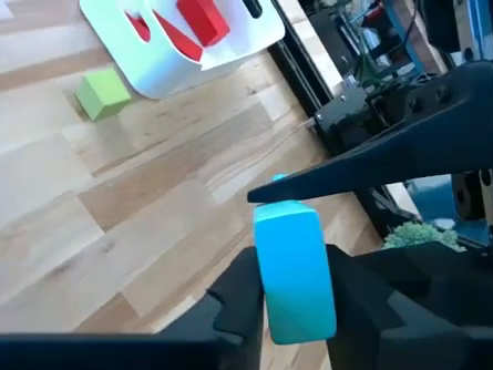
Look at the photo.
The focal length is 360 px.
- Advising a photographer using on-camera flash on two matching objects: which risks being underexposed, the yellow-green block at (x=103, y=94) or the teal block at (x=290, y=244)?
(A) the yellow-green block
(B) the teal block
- A
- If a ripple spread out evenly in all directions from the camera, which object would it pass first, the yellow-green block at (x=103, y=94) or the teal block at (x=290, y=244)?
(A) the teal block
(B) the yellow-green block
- A
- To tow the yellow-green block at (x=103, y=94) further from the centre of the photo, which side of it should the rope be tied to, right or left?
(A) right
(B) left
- B
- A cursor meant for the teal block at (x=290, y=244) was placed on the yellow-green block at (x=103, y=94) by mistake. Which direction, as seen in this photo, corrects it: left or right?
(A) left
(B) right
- B
